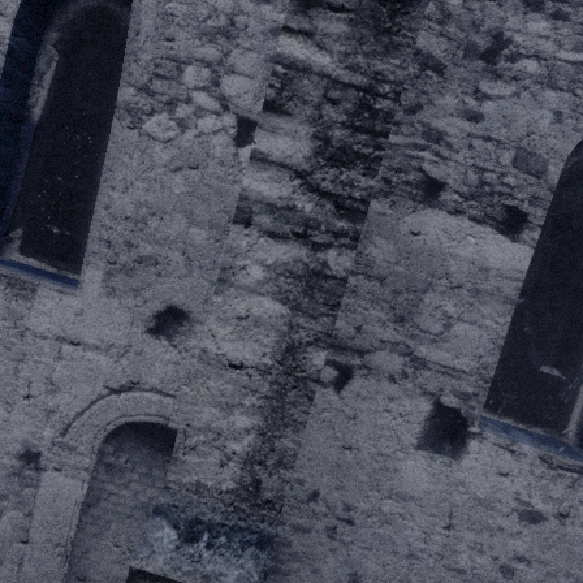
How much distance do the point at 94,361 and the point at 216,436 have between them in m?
1.80

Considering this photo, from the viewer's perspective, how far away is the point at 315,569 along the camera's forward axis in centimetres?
356

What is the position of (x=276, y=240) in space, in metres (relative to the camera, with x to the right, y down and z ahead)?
(-0.07, -0.26, 2.02)

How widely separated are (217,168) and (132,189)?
2.29ft

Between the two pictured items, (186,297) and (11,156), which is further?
(11,156)

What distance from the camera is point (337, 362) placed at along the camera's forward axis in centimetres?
332

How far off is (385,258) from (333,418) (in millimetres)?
1336

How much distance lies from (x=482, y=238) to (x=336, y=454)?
2.05 metres

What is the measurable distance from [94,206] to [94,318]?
3.24 feet

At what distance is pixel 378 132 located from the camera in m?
1.95

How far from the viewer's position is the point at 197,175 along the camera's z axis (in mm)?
3191

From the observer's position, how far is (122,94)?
3142 millimetres

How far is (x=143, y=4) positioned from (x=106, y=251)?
75.3 inches

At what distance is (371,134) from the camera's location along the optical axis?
6.40 ft

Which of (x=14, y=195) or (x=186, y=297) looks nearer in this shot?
(x=186, y=297)

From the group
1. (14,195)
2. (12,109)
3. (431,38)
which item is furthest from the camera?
(14,195)

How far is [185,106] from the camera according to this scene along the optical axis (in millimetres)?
3126

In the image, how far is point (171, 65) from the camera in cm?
309

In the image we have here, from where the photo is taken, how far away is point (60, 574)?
370 cm

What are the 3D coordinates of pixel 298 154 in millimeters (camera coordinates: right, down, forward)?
(35, -669, 1975)

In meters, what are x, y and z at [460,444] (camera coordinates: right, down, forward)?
(1.33, 1.19, 3.36)

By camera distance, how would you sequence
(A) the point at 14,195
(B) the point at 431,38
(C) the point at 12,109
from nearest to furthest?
1. (B) the point at 431,38
2. (C) the point at 12,109
3. (A) the point at 14,195

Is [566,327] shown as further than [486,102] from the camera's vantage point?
Yes
